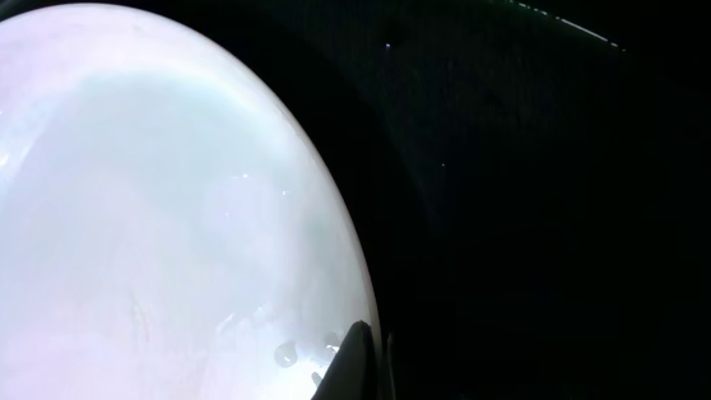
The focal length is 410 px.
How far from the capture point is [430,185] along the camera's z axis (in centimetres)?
10.3

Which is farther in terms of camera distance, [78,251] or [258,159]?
[78,251]

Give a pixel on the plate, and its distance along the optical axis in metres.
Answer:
(145, 231), 0.126 metres

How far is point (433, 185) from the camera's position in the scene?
0.10 metres

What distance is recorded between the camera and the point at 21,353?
142mm

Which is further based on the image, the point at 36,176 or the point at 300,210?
the point at 36,176

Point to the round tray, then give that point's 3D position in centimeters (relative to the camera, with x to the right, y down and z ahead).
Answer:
[579,231], at (5.1, 0.7, 9.2)

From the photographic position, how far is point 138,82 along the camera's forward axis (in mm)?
123

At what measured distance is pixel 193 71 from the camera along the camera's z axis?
0.12 m

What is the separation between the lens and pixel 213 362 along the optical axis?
0.12 meters

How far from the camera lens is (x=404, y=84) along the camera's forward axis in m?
0.10

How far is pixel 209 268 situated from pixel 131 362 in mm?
42

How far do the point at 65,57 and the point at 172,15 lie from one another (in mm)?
37

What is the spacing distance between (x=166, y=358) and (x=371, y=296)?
7.0 cm

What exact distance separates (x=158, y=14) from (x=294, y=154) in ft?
0.20

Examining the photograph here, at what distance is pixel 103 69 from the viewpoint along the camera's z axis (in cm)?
12.6

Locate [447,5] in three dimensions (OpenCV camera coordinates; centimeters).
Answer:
(2.3, -4.8, 10.1)

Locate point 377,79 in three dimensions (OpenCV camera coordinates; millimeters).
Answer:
(6, -31, 107)

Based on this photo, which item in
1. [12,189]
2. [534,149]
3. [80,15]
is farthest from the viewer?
[12,189]
